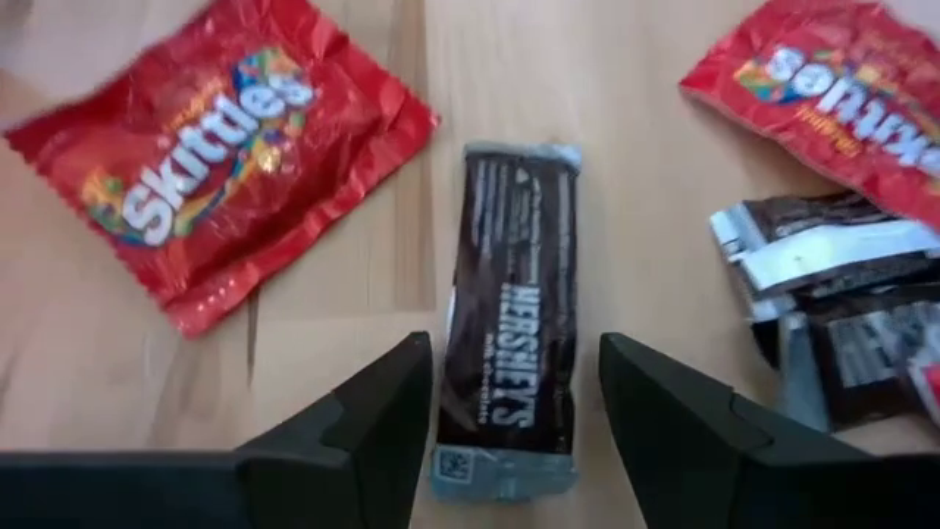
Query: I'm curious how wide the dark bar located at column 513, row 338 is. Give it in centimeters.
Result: Maybe 2.9 centimeters.
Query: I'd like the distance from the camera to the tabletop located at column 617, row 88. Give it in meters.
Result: About 0.140 meters from the camera.
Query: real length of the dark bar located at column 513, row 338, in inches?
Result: That's around 3.3 inches.
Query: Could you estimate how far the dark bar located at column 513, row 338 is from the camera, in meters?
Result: Somewhere near 0.104 meters.
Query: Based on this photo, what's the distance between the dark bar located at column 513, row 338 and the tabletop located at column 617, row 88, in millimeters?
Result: Approximately 84 millimeters.
